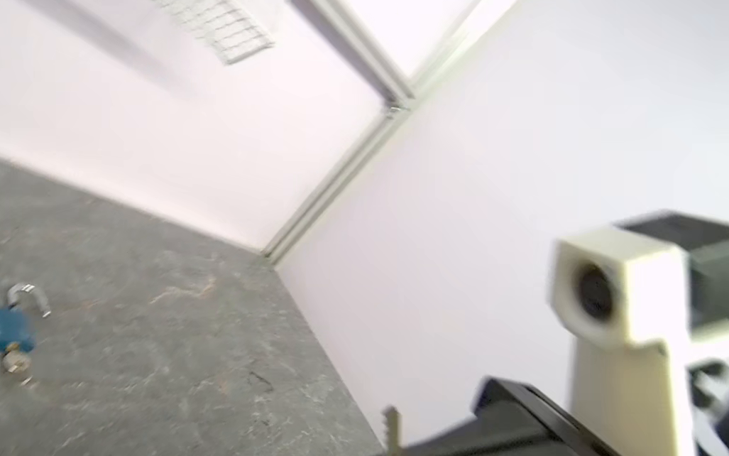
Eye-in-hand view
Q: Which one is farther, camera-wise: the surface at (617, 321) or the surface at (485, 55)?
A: surface at (485, 55)
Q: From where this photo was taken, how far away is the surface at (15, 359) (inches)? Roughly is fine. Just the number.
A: 13
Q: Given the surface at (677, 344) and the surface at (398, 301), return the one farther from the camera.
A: surface at (398, 301)
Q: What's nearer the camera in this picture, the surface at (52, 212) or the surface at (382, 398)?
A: surface at (52, 212)
